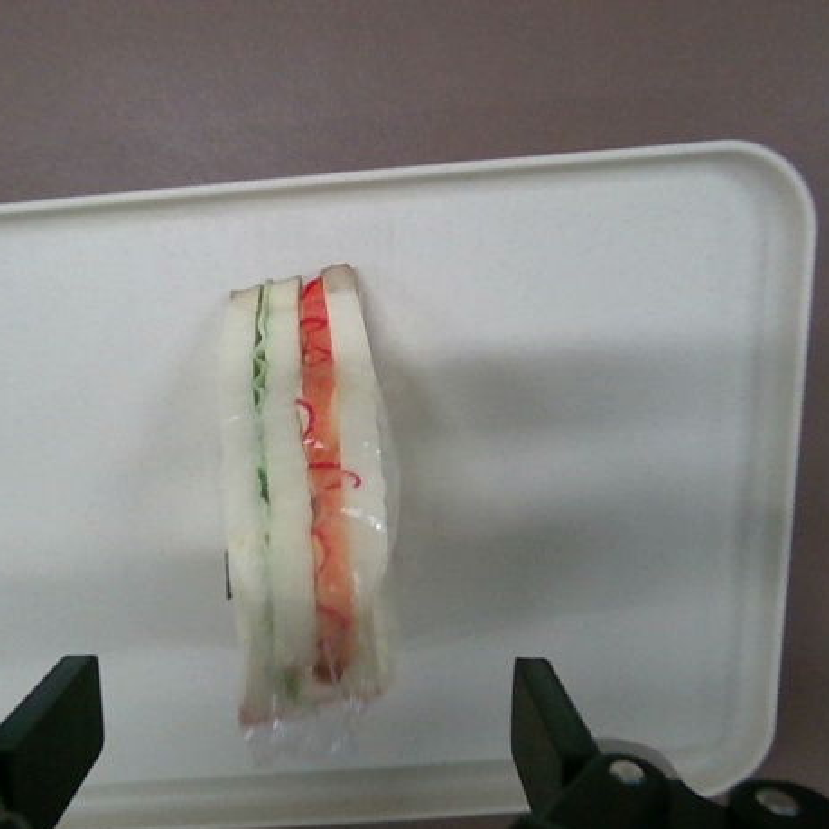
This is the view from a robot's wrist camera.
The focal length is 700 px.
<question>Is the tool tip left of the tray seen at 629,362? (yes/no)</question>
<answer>Yes</answer>
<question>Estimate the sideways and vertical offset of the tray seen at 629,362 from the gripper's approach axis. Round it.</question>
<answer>Shift 11 centimeters to the right and 7 centimeters up.</answer>
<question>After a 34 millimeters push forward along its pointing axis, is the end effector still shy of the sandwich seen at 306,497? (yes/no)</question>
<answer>Yes</answer>
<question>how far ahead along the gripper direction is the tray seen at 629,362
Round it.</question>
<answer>That'd be 11 centimeters.</answer>
